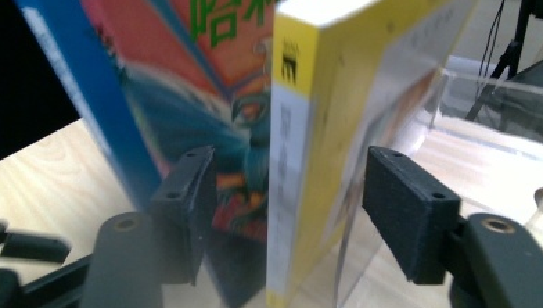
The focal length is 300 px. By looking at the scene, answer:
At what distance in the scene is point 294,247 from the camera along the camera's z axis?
0.153 metres

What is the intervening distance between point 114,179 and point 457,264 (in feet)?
1.177

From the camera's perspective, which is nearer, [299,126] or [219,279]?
[299,126]

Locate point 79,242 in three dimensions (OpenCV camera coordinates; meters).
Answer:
(-0.187, 0.086, 0.288)

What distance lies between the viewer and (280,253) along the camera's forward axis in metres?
0.161

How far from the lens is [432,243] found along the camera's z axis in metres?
0.073

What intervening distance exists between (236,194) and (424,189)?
11.3cm

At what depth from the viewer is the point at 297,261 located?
170 mm

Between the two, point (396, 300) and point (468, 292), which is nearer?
point (468, 292)

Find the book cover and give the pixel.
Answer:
(234, 88)

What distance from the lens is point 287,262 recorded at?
0.532 ft

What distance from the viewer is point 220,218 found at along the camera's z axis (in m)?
0.170

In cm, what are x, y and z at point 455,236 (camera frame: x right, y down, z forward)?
(4.2, 1.9, 6.9)

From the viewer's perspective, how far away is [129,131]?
0.176 metres

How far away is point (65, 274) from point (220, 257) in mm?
131

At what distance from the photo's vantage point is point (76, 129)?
1.393 ft

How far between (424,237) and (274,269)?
0.393ft

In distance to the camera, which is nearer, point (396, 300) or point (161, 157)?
point (161, 157)
